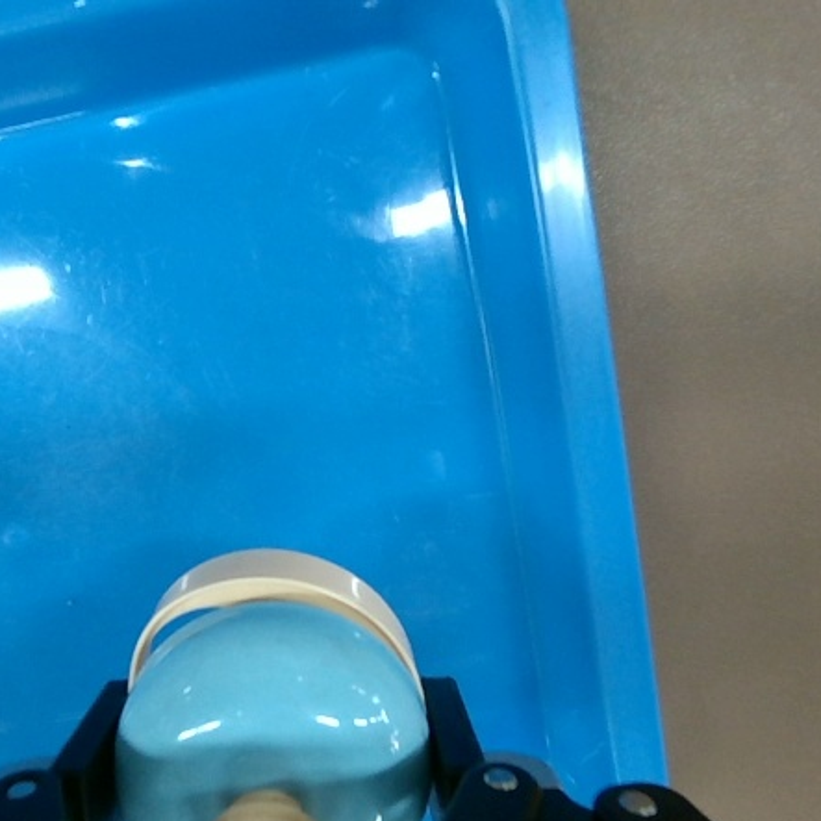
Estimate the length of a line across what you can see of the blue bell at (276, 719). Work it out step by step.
Physical size ≈ 5.3 cm
Edges: (121, 719), (427, 719)
Size in the image = 427 − 121 = 306 px
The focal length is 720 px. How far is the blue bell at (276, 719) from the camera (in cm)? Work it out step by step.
Depth = focal length × physical size / size in the image = 720 × 5.3 / 306 = 12.5 cm
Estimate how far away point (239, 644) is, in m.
0.12
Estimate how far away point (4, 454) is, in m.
0.20
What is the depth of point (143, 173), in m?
0.19
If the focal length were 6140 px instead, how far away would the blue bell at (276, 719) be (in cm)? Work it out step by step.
Depth = focal length × physical size / size in the image = 6140 × 5.3 / 306 = 106.3 cm
